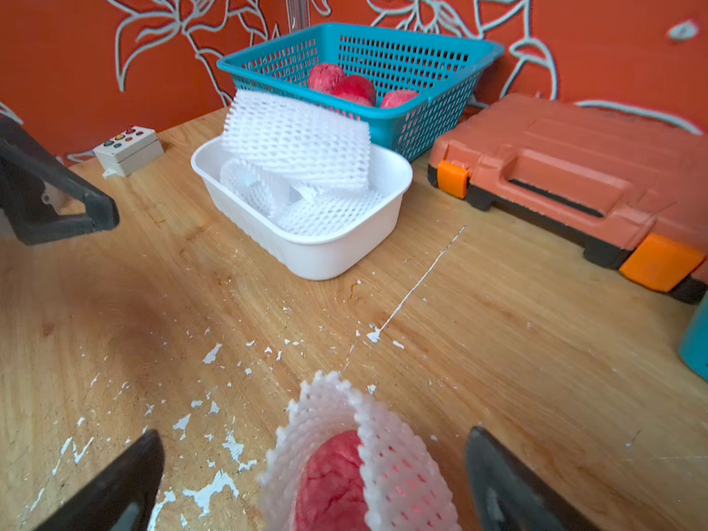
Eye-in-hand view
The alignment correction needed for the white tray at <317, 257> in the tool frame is 0.1 centimeters left and 2.9 centimeters down.
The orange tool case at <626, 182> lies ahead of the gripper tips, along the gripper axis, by 22.3 centimeters.
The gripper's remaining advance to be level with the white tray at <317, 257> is 19.2 centimeters.
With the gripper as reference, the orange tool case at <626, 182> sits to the right.
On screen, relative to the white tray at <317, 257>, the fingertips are lower.
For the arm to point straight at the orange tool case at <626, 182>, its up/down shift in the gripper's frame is 2.8 centimeters up.
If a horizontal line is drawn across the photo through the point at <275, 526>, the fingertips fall above it.
